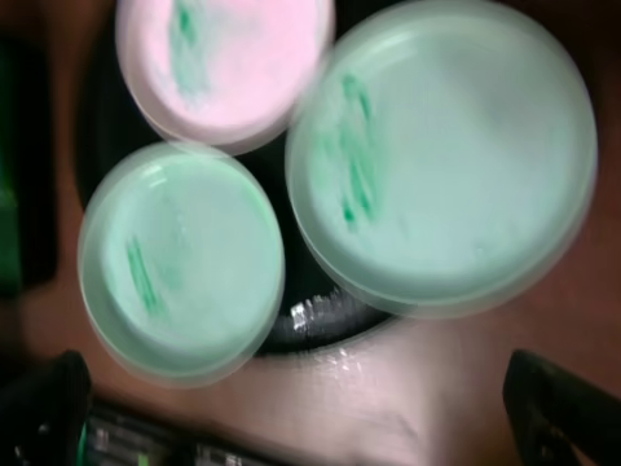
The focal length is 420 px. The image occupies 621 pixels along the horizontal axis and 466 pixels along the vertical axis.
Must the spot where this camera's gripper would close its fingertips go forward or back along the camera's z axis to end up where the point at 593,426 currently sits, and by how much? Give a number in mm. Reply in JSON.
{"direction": "back", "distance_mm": 23}

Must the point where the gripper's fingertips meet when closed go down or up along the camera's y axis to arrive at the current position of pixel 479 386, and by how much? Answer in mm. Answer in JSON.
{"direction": "down", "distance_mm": 72}

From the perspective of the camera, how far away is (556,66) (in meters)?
0.238

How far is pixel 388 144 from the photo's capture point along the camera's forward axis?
28.8cm

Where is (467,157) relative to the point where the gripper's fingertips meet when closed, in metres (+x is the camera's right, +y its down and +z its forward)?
(0.103, -0.082, 0.171)

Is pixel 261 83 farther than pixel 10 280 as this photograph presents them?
No

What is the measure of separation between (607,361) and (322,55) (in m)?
0.269

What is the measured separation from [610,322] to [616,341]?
0.012 metres

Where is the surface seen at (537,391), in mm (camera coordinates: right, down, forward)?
(46, 32, 87)

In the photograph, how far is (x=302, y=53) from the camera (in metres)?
0.301

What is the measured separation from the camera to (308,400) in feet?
1.123

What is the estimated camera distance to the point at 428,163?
0.910 feet

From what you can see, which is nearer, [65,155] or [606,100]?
[606,100]

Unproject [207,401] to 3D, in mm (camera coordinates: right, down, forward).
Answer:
(-93, 153, 376)

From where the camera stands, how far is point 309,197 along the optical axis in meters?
0.311

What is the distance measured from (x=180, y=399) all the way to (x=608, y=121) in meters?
0.395

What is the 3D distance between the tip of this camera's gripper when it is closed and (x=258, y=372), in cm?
27.7

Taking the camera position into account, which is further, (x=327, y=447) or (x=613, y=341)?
(x=327, y=447)

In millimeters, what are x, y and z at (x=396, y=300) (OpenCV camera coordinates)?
(55, 43, 271)

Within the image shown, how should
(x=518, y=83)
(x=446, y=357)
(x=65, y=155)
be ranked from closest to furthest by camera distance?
(x=518, y=83)
(x=446, y=357)
(x=65, y=155)

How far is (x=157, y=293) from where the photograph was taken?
13.92 inches

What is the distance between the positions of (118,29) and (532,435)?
1.359 ft

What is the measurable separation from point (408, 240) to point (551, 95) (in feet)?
0.383

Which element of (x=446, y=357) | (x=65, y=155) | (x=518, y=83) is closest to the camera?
(x=518, y=83)

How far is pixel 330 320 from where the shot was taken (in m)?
0.321

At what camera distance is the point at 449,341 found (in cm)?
30.1

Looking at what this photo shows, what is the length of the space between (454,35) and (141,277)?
0.300m
